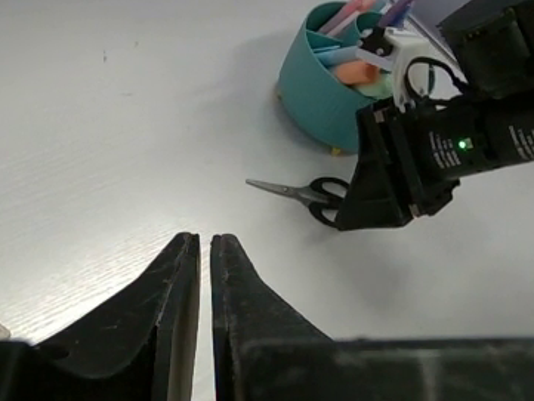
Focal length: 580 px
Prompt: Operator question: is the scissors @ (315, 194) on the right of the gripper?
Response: Yes

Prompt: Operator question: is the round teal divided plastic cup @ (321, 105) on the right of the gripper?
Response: Yes

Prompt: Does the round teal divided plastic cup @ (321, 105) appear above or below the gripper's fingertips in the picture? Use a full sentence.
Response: In the picture, the round teal divided plastic cup @ (321, 105) is above the gripper's fingertips.

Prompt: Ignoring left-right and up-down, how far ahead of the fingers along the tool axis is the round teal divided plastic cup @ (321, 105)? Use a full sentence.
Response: Along the gripper's pointing direction, the round teal divided plastic cup @ (321, 105) lies ahead of the fingertips by 33.1 cm.

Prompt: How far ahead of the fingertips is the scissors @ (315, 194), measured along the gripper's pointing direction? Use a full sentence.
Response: Along the tool axis, the scissors @ (315, 194) sits beyond the tool tip by 26.8 cm.

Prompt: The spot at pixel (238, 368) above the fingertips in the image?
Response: No.

